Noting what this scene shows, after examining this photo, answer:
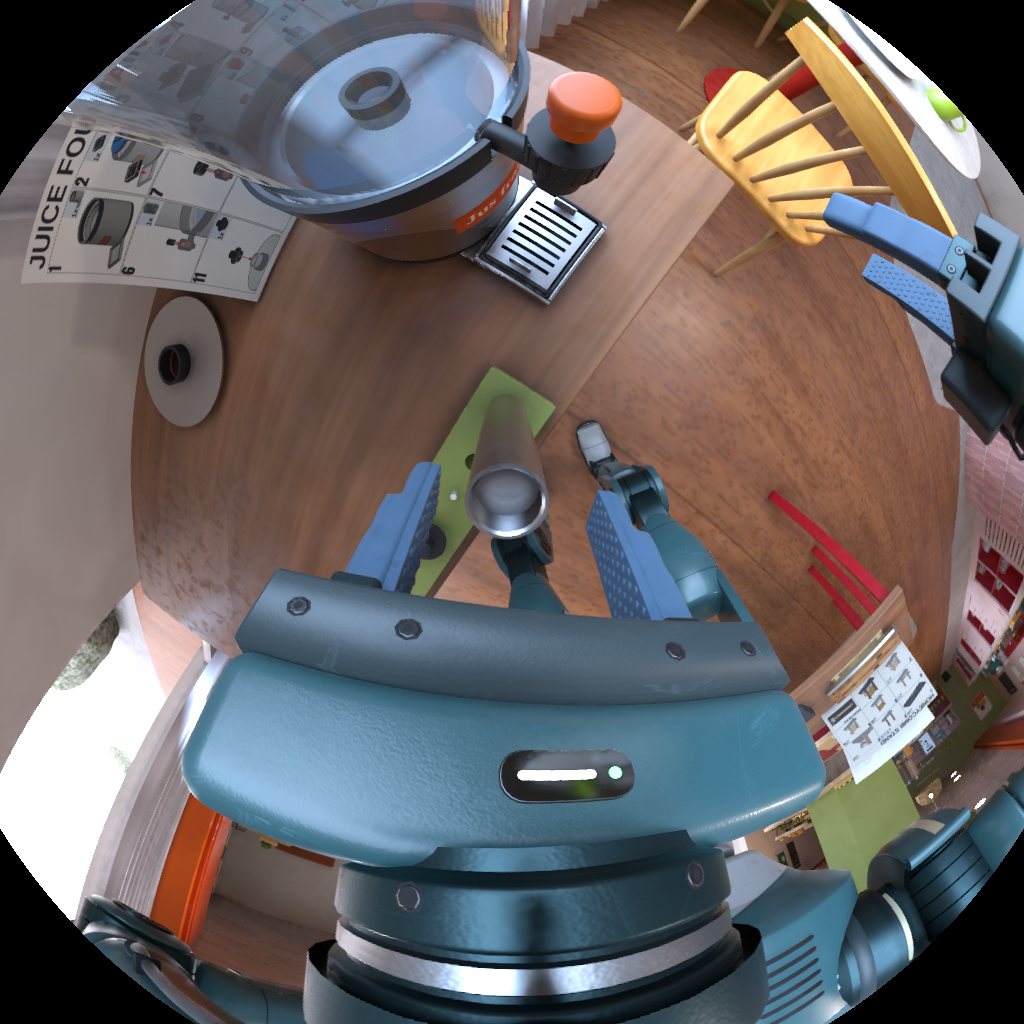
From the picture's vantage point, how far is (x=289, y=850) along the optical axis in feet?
13.09

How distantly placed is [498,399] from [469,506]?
0.606ft

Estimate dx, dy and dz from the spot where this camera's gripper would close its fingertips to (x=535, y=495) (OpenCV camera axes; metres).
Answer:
(0.011, -0.003, 0.056)

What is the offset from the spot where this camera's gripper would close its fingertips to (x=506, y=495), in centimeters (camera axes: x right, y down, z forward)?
(-0.5, -0.3, 5.5)

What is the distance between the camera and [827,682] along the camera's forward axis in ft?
2.37

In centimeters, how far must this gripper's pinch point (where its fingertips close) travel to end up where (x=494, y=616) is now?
9.2

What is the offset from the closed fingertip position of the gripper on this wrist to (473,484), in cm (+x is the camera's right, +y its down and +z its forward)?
(-2.2, -0.8, 3.0)

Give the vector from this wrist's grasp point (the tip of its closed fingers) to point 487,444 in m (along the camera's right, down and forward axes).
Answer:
(-0.017, -0.034, 0.063)

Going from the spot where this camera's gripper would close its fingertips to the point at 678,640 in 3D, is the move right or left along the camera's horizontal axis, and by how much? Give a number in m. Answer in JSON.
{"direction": "right", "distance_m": 0.032}

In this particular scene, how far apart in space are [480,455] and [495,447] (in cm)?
1.0

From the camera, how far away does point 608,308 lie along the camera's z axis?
337 millimetres

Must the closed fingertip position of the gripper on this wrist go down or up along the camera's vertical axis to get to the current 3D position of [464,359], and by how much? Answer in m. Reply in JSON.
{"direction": "up", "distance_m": 0.157}

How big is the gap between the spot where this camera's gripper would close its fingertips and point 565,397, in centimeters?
26.7

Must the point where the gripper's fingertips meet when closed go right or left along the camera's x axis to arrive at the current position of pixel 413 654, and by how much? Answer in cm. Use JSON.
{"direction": "left", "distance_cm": 1.8}

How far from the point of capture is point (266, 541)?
46.7cm

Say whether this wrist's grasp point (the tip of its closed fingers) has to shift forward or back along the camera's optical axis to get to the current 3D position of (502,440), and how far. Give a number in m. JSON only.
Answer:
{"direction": "forward", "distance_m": 0.060}

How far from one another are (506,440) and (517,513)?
44 millimetres

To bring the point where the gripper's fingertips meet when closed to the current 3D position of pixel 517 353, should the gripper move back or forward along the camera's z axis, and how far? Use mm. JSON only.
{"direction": "forward", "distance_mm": 208}

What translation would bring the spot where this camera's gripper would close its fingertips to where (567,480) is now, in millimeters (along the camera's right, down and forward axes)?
(185, -100, 1060)

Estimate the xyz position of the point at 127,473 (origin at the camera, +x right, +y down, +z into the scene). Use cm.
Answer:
(-92.2, -9.2, 51.3)
